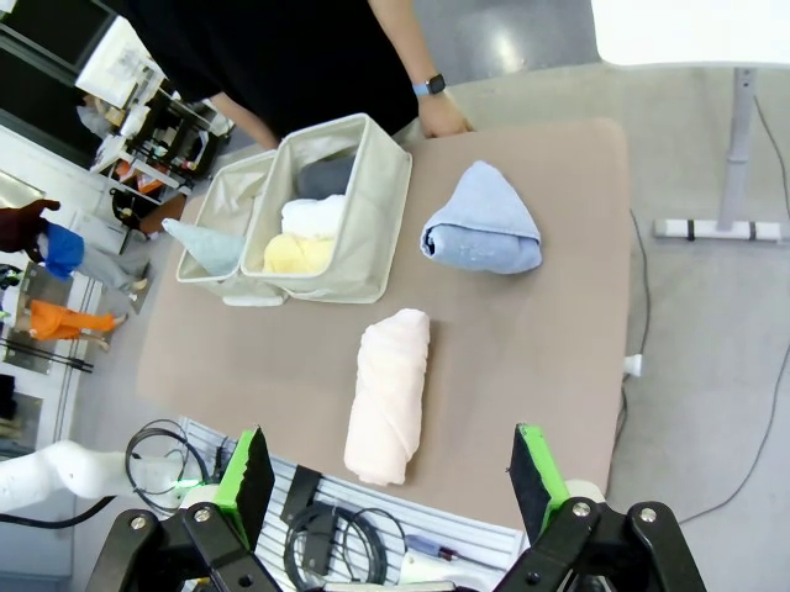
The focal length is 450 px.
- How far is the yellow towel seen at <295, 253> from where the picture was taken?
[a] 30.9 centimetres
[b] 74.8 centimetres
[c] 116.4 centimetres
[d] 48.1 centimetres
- [b]
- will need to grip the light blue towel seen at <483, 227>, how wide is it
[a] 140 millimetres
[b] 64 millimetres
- [a]
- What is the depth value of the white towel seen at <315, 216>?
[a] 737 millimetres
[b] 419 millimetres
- [a]
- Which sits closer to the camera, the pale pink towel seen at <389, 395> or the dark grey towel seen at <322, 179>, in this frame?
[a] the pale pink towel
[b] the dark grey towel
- [a]
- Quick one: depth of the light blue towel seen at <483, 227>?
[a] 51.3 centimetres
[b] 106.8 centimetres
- [a]
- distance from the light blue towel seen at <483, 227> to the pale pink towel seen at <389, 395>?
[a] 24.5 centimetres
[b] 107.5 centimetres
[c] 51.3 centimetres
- [a]
